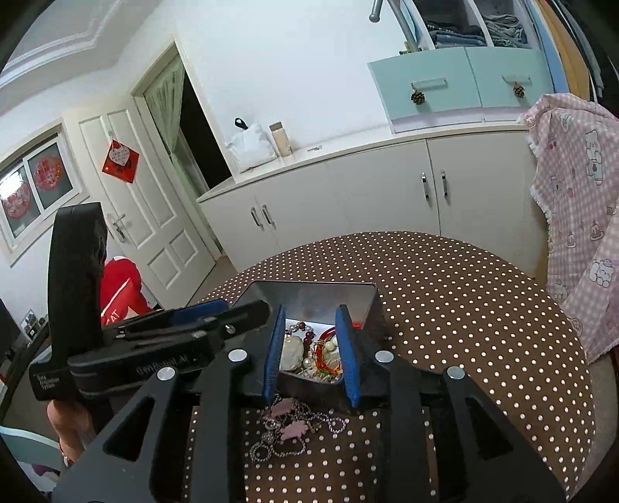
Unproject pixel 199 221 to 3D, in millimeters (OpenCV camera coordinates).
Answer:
(-1054, -303, 2150)

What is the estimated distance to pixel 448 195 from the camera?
710 millimetres

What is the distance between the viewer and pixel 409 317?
0.22 metres

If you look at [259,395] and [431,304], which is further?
[431,304]

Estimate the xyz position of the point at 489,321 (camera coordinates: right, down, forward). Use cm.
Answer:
(16.9, 6.4, 16.9)

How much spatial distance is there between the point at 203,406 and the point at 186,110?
7.506ft

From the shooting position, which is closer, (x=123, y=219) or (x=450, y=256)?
(x=450, y=256)

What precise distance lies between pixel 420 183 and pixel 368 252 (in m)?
0.54

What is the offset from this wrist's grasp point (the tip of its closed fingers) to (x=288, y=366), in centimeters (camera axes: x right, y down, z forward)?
(-2.0, 7.2, 8.2)

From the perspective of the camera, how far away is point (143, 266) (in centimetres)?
150.2

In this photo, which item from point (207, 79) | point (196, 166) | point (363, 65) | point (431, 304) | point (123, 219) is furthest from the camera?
point (196, 166)

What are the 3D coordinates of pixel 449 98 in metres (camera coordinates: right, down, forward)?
(0.482, -0.526, 0.586)

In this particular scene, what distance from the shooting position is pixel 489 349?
149mm

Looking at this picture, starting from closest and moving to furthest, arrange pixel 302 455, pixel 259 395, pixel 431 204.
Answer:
pixel 259 395
pixel 302 455
pixel 431 204

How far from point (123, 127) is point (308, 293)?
2.20 metres

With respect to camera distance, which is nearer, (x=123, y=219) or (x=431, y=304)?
(x=431, y=304)

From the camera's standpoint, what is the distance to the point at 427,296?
0.23 m

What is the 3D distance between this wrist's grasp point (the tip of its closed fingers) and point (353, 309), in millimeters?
95

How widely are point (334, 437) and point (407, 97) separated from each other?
89.8 cm

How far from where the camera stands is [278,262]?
16.11 inches

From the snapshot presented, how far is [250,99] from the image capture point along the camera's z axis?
116.0 centimetres

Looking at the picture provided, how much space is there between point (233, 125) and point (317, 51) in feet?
2.29

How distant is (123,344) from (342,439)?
0.535 feet

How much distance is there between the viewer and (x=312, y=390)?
0.15 meters

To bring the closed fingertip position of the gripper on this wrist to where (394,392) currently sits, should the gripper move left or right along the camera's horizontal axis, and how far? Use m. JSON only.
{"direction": "right", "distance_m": 0.024}

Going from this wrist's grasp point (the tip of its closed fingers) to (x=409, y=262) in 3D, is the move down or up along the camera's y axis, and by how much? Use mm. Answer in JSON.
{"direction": "up", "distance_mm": 25}

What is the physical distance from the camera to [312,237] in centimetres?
104.0
